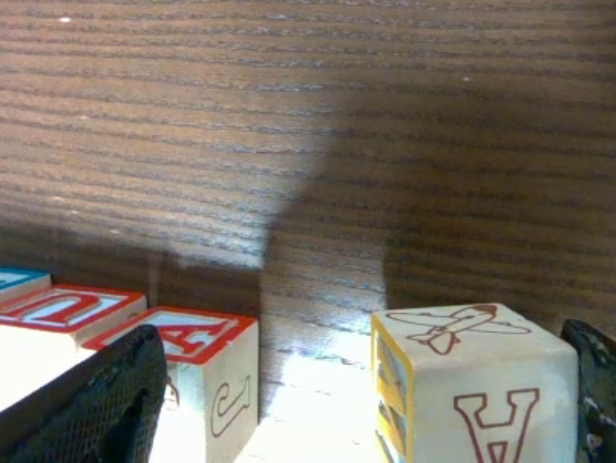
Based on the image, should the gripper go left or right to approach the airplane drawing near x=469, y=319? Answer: right
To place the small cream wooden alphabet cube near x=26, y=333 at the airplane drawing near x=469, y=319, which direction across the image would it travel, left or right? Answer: right
